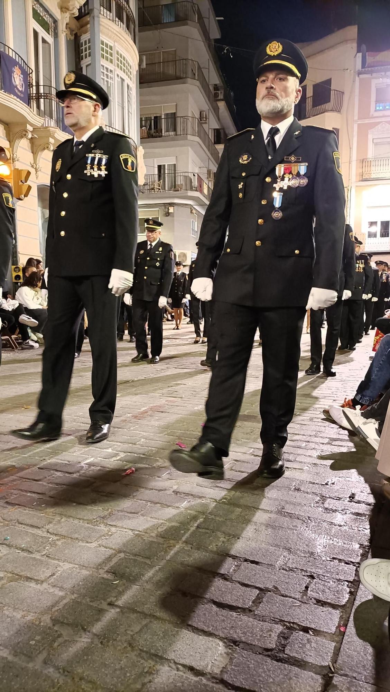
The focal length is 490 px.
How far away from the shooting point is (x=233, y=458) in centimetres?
308

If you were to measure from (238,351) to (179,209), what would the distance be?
2770 centimetres

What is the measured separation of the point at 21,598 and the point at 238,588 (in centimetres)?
72

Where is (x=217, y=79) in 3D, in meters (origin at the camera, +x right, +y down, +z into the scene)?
(1.64, -19.26, 35.56)

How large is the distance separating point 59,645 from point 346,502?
1536mm

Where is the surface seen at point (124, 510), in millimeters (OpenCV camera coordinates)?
(-326, 762, 2277)

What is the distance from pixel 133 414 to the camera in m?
4.18

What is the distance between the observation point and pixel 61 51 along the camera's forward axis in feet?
49.4

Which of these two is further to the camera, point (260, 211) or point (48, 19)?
point (48, 19)

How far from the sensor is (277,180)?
2564 millimetres

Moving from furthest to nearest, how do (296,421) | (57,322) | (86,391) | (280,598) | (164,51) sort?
(164,51) > (86,391) > (296,421) > (57,322) > (280,598)

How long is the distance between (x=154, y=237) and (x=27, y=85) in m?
7.88

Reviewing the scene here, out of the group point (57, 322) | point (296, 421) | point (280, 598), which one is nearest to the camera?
point (280, 598)

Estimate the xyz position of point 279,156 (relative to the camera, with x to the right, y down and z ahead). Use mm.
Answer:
(444, -988, 2568)

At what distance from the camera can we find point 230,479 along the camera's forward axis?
8.92 ft

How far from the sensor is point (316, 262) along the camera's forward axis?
2.56m

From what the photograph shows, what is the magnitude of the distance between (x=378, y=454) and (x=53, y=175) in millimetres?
2916

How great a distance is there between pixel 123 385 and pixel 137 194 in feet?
8.51

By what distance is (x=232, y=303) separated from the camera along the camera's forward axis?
8.56 feet

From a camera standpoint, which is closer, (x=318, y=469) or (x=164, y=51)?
(x=318, y=469)

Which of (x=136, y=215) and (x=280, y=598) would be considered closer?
(x=280, y=598)

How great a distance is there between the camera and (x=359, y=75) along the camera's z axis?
30.7 metres

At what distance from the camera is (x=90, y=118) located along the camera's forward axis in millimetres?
3414
